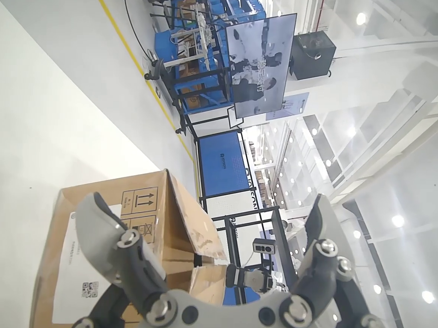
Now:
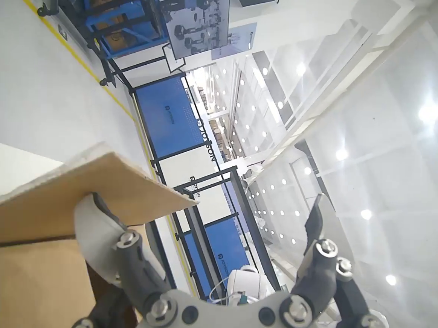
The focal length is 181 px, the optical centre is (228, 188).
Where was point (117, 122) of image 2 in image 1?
[181, 161]
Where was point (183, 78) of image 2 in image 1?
[239, 133]
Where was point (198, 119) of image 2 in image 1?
[246, 168]
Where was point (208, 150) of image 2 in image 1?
[252, 195]
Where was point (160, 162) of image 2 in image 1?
[207, 200]
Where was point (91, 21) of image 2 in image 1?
[178, 86]
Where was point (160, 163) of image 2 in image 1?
[206, 201]
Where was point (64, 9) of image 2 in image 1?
[162, 76]
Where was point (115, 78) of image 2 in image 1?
[186, 129]
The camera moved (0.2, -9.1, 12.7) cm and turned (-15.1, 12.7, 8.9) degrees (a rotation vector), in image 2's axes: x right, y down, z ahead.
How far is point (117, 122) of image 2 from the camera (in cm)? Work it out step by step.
In image 1: (181, 161)
Lens distortion: small
Without the rotation = (181, 161) rotated by (15.1, -12.7, -8.9) degrees = (120, 116)
Shift in y = 116 - 122 = -6 px, too small to triangulate
Depth by eye ≈ 236.9 cm
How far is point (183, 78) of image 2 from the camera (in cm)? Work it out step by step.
In image 1: (239, 133)
Lens distortion: small
Without the rotation = (239, 133) rotated by (15.1, -12.7, -8.9) degrees = (183, 75)
Shift in y = 75 - 78 = -3 px, too small to triangulate
Depth by eye ≈ 340.7 cm
